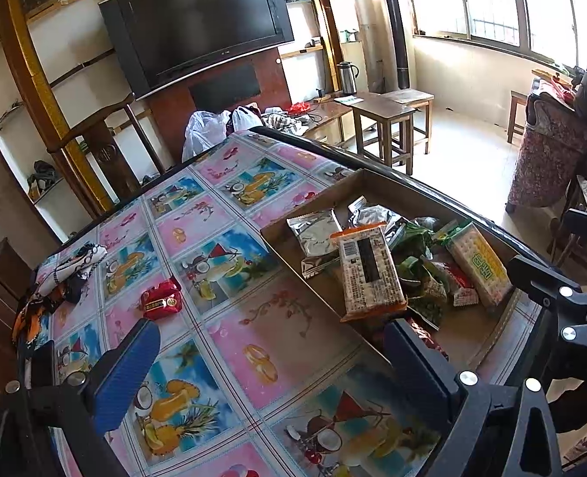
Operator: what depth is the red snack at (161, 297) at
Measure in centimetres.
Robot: ~33.1 centimetres
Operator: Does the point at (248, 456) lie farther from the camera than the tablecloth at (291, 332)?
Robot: no
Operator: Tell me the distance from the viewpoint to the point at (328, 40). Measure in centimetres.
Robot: ~188.1 centimetres
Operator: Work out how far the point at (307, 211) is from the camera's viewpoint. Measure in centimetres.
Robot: ~38.0 centimetres
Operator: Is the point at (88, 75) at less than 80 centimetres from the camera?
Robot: no
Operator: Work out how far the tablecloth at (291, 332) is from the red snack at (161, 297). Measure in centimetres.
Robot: ~18.8 centimetres
